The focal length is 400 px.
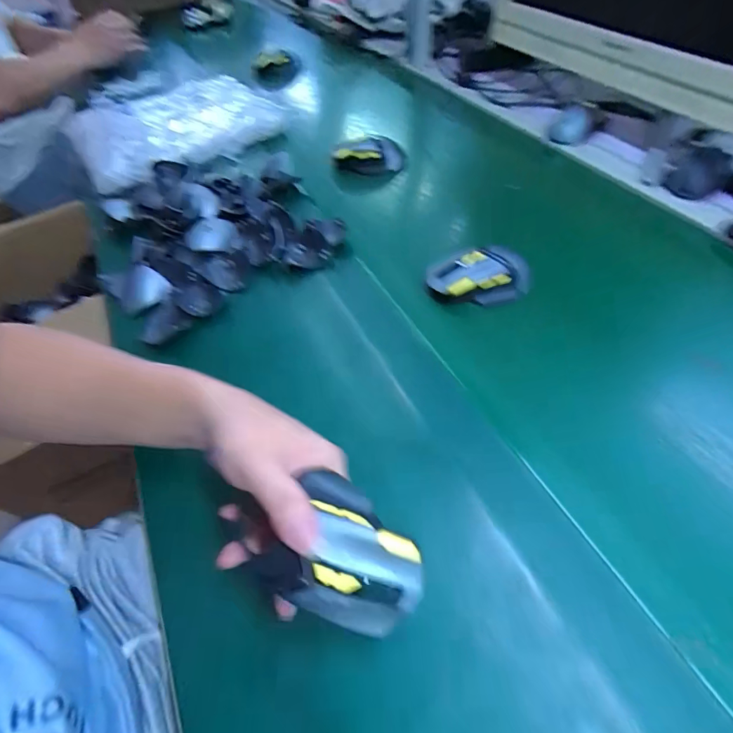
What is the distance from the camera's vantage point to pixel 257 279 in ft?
1.64

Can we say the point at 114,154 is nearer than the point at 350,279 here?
No

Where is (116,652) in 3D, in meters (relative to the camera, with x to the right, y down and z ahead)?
(-0.210, 0.240, 0.339)

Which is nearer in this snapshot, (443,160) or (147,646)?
(147,646)

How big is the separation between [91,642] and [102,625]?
1.5 cm

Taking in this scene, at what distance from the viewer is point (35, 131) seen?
1028mm

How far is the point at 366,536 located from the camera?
23.0cm

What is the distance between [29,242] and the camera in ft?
2.92

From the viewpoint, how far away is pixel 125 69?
3.412 ft

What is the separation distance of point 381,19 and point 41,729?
4.733ft

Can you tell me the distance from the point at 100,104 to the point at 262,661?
901 mm

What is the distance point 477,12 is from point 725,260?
0.82m

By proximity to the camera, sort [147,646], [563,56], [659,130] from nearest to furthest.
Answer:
[147,646] → [563,56] → [659,130]

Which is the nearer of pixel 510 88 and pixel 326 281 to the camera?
pixel 326 281

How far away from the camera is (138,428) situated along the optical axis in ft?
1.01

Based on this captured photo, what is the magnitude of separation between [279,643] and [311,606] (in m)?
0.08

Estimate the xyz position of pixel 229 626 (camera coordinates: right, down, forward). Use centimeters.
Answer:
(-9.6, 18.2, 28.3)

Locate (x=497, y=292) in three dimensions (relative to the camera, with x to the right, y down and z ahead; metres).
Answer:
(0.145, -0.082, 0.447)

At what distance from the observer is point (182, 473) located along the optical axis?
332 mm

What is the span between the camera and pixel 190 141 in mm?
684

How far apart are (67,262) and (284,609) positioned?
974mm

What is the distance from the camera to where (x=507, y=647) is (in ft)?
0.88

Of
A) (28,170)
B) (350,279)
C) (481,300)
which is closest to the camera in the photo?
(481,300)
